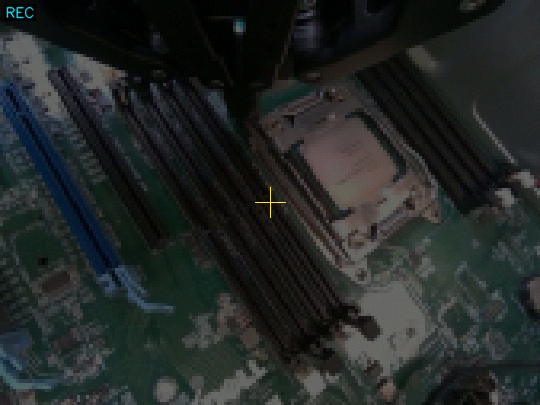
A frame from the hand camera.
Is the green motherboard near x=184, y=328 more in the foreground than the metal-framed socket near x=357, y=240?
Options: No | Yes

Yes

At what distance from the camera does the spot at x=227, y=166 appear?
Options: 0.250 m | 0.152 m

0.152 m

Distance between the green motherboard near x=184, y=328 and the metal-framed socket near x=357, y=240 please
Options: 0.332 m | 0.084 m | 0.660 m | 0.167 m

0.084 m

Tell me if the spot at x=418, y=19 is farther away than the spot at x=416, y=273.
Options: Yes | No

No

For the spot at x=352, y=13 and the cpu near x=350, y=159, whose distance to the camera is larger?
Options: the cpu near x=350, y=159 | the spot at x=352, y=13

the cpu near x=350, y=159

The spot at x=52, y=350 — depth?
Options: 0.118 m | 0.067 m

0.118 m

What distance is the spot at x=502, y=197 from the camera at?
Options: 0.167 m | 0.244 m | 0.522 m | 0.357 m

0.167 m

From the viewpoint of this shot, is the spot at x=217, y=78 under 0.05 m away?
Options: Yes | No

No

